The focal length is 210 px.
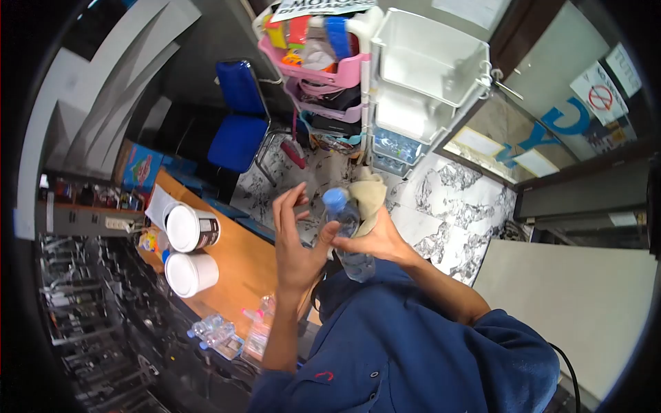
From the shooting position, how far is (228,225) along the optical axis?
0.874 metres

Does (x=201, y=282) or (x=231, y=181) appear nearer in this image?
(x=201, y=282)

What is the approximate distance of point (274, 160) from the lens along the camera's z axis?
1.812 m

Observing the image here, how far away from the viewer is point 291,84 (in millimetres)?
878

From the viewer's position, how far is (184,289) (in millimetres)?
690

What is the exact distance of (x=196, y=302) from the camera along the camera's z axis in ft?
2.988

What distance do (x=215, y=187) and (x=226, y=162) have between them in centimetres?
73.5

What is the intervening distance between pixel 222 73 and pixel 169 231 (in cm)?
109.5

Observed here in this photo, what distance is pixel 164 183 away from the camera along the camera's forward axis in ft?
3.349

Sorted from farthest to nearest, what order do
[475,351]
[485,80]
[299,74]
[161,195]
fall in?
[161,195], [299,74], [485,80], [475,351]

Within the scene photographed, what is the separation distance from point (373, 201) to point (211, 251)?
0.951m

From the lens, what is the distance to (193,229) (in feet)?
2.322

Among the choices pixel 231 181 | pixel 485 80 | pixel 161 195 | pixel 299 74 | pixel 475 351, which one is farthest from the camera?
pixel 231 181

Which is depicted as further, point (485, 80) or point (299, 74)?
point (299, 74)

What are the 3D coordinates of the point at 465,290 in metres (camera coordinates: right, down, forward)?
(0.250, 0.165, 0.347)

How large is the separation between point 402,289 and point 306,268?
263 mm

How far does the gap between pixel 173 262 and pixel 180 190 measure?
477 millimetres

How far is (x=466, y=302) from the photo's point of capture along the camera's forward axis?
338 mm

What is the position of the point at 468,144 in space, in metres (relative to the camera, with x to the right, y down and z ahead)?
(0.845, -0.421, 1.168)

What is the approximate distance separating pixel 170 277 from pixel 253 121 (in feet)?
3.829

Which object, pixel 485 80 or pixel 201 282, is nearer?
pixel 485 80

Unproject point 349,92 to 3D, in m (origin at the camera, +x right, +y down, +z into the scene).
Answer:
(0.044, -0.548, 0.900)

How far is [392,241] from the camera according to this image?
0.344 metres
